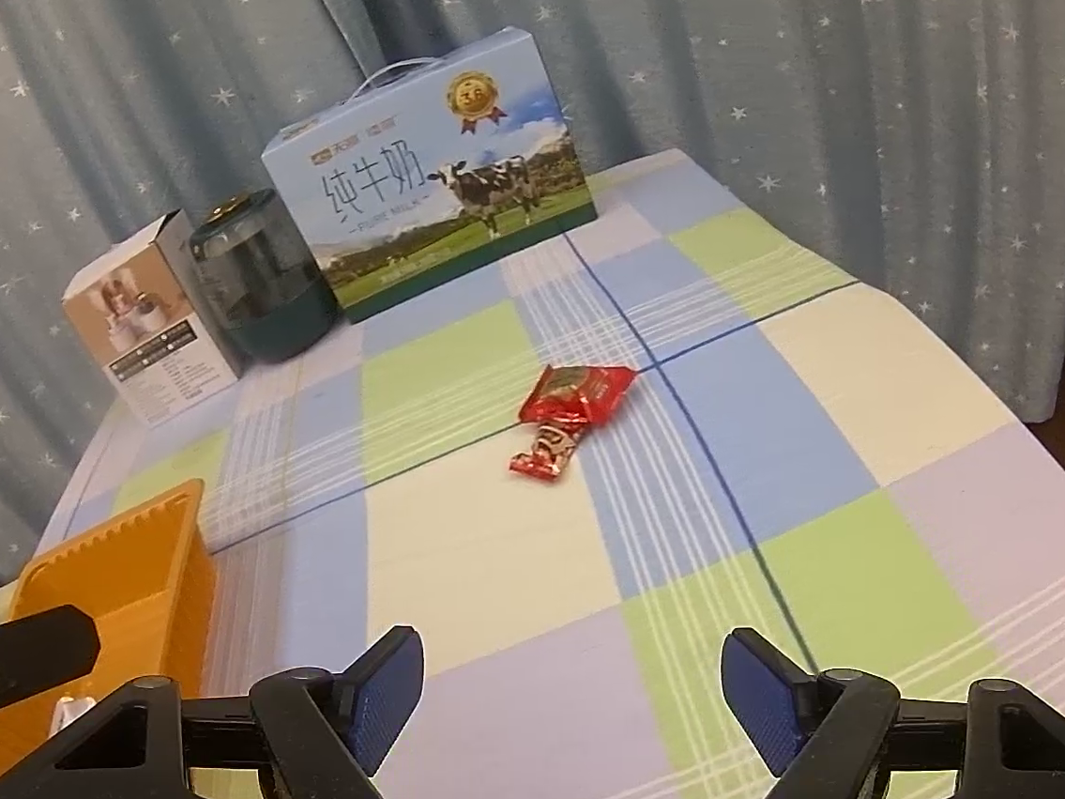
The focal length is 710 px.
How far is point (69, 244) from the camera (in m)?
0.72
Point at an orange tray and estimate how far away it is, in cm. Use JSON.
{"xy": [139, 571], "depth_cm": 46.3}
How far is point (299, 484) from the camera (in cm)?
51.2
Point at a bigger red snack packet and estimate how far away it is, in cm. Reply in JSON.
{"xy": [566, 393], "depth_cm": 44.6}
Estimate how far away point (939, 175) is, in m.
0.97
